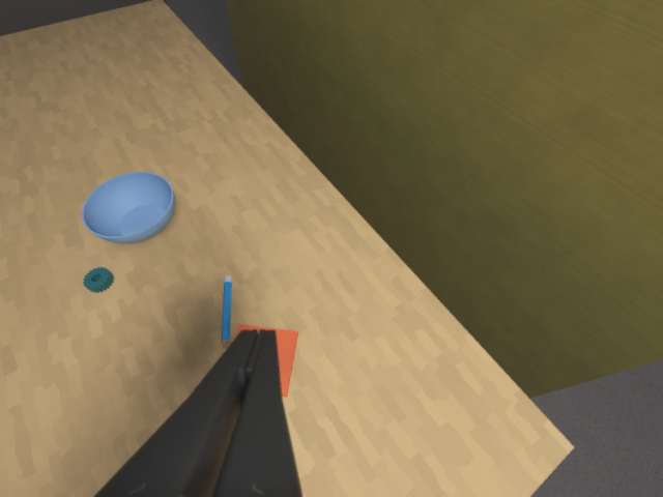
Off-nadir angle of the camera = 32 degrees
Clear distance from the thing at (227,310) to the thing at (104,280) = 5.5 inches
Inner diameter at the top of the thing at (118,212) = 4.2 inches
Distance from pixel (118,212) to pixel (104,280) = 4.3 inches
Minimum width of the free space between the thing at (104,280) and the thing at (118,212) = 1.3 inches
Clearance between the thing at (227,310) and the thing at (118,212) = 4.1 inches
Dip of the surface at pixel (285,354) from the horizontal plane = 0 degrees
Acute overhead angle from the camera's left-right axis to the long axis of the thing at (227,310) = 82 degrees
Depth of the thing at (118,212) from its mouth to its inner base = 1.6 inches
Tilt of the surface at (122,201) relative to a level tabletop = 51 degrees
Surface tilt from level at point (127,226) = 0 degrees
